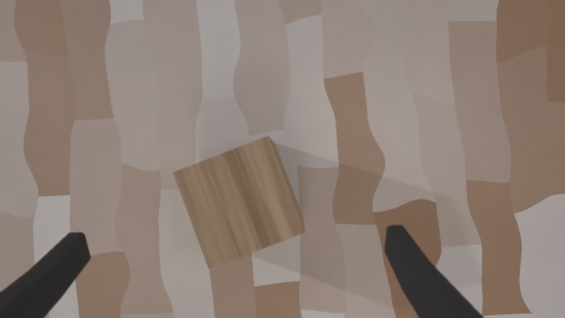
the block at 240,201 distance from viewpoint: 6.1 inches
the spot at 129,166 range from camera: 7.9 inches
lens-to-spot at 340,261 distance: 7.6 inches
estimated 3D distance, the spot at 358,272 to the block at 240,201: 3.2 inches
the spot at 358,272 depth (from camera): 7.6 inches
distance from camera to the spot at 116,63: 7.9 inches
